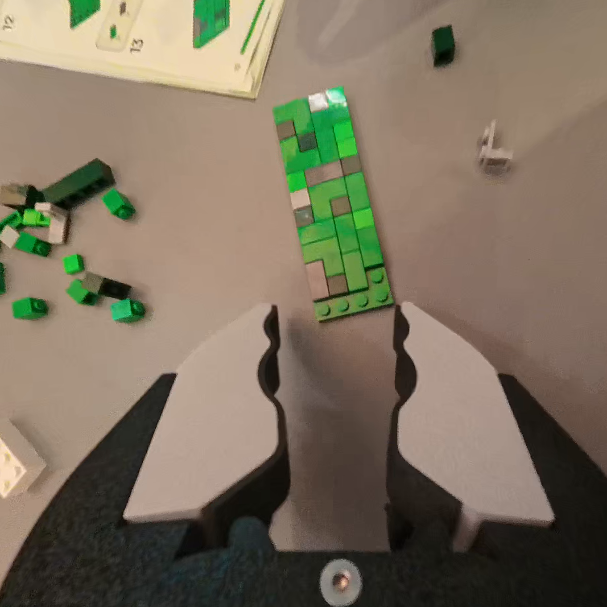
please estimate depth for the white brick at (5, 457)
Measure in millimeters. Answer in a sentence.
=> The white brick at (5, 457) sits about 166 millimeters away.
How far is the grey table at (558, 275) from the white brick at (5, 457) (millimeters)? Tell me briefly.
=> About 244 millimeters apart.
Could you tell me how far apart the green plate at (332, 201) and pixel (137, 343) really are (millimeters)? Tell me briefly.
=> ~109 millimeters
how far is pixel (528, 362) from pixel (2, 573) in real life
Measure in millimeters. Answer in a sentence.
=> That's roughly 249 millimeters.
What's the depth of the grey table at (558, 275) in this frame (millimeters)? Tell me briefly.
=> Maybe 130 millimeters.
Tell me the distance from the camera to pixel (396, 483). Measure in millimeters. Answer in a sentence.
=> It's 72 millimeters away.
